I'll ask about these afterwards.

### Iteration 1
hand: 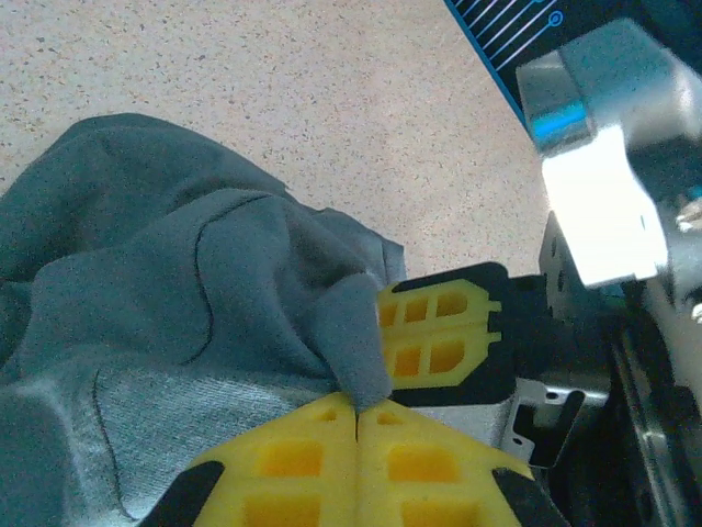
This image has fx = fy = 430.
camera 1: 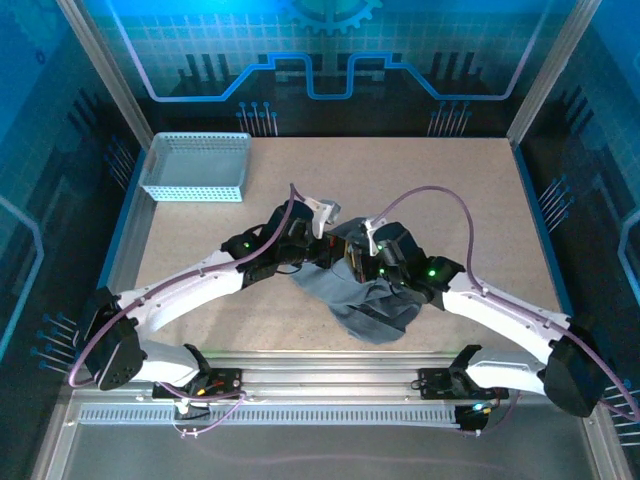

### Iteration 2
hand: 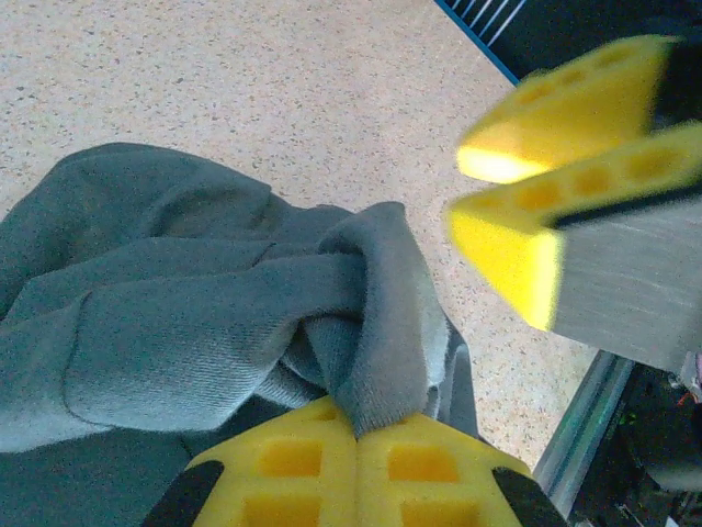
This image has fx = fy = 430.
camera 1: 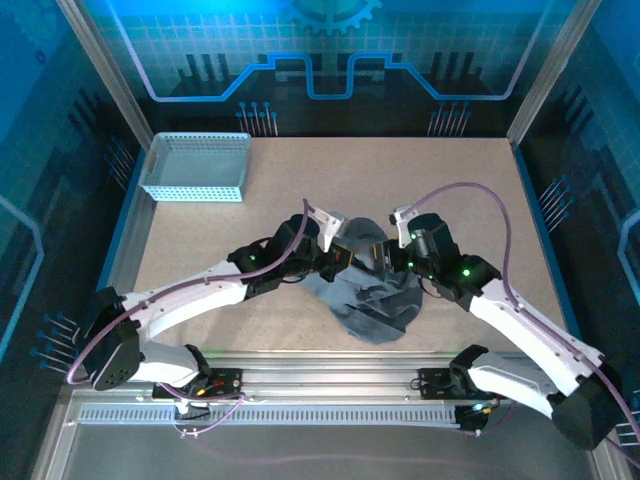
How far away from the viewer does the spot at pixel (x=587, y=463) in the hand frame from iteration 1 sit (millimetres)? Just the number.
106
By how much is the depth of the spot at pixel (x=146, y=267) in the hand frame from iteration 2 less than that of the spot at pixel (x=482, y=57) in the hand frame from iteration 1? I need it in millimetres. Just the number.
413
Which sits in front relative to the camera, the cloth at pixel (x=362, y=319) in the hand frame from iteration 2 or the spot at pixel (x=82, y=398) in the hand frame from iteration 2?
cloth at pixel (x=362, y=319) in the hand frame from iteration 2
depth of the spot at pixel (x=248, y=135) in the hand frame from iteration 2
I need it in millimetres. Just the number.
352
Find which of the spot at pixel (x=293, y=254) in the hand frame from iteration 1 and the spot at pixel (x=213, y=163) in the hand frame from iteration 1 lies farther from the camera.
spot at pixel (x=213, y=163) in the hand frame from iteration 1
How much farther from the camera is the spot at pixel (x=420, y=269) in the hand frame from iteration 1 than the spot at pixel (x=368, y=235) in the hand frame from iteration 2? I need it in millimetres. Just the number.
300
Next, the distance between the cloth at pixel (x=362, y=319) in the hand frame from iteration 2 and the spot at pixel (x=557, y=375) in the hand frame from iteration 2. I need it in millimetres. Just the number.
343
